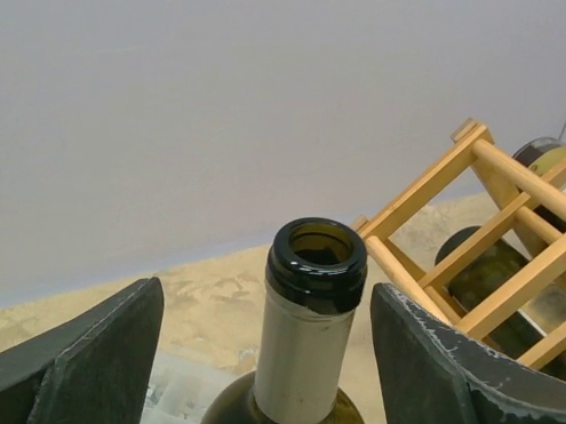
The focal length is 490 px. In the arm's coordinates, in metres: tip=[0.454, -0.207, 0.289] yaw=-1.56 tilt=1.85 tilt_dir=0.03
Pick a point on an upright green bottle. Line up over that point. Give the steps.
Upright green bottle: pixel (302, 380)
Where the gripper would land: (265, 292)
Offset right in the picture ≈ 0.013 m
Offset up in the picture ≈ -0.007 m
Picture right, in the arm's axes = (cos(yaw), sin(yaw)) = (cos(-1.56), sin(-1.56)) = (0.011, -1.000)
Picture up, in the arm's axes = (-sin(yaw), cos(yaw)) = (1.000, 0.011)
Move = offset right * picture right + offset up * picture up = 0.013 * (0.011, -1.000) + (-0.007) * (1.000, 0.011) = (-0.007, -0.013) m
New position = tip + move = (0.454, -0.207) + (-0.007, -0.013) = (0.447, -0.220) m
Distance to move = sqrt((-0.007)^2 + (-0.013)^2) = 0.015 m
Lined up before the move (within 0.02 m)? 0.015 < 0.02, so yes
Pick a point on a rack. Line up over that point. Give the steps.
Rack: pixel (529, 188)
Where the gripper would land: (265, 292)
Offset right in the picture ≈ 0.163 m
Offset up in the picture ≈ 0.159 m
Picture right, in the arm's axes = (cos(yaw), sin(yaw)) = (cos(-1.56), sin(-1.56)) = (0.011, -1.000)
Picture up, in the arm's axes = (-sin(yaw), cos(yaw)) = (1.000, 0.011)
Move = offset right * picture right + offset up * picture up = 0.163 * (0.011, -1.000) + 0.159 * (1.000, 0.011) = (0.161, -0.161) m
New position = tip + move = (0.454, -0.207) + (0.161, -0.161) = (0.615, -0.368) m
Distance to move = sqrt(0.161^2 + (-0.161)^2) = 0.228 m
Lined up before the move (within 0.02 m)? 0.228 >= 0.02, so no
